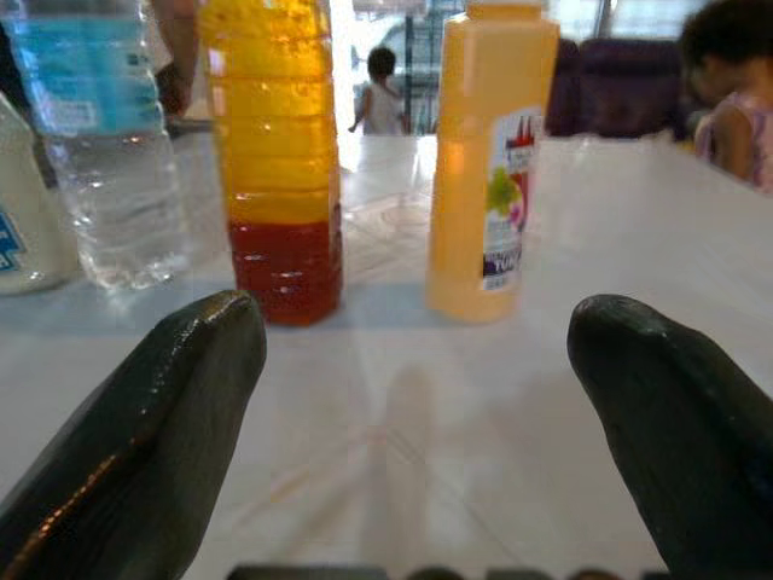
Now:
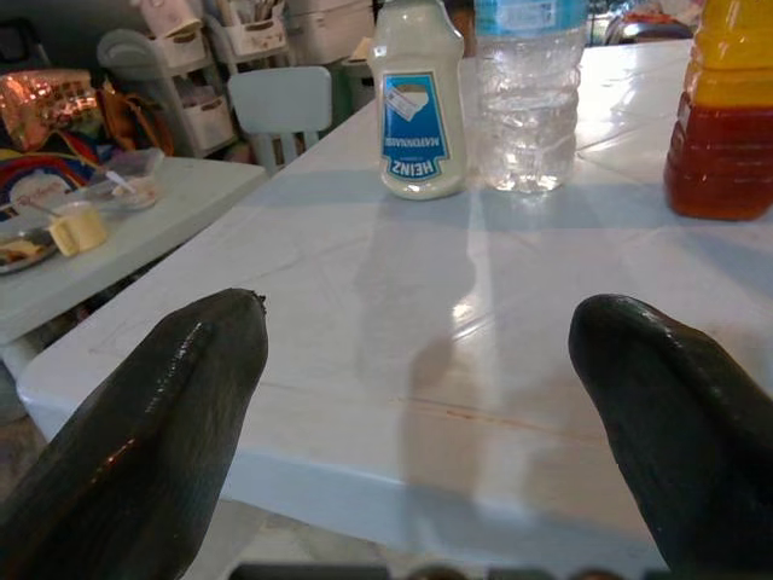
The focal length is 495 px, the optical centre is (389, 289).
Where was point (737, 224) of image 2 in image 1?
[291, 332]
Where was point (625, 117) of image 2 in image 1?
hidden
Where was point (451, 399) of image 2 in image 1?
out of view
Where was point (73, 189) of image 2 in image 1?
out of view
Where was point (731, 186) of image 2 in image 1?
[281, 295]
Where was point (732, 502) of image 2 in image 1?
on the gripper
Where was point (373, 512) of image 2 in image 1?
out of view
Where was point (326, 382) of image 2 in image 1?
out of view
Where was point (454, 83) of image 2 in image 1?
[25, 174]
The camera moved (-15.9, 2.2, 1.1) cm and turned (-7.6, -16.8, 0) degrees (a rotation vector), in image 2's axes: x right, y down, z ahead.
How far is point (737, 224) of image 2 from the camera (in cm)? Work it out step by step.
Match in image 1: (291, 332)
Lens distortion: small
With the camera's turn undone = (291, 332) rotated by (7.6, 16.8, 0) degrees = (438, 266)
Shift in x = 438 - 737 = -299 px
Pixels from centre = 438 - 389 = 49 px
Depth = (focal length * move right - pixels from centre * move ahead) / shift = (495 * (-15.9) - 49 * 1.1) / (-299) = (-7870.5 - 53.9) / (-299) = -7924.4 / (-299) = 26.5 cm
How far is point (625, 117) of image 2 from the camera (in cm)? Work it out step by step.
Match in image 1: hidden, so can't triangulate
Depth by eye: about 43.7 cm
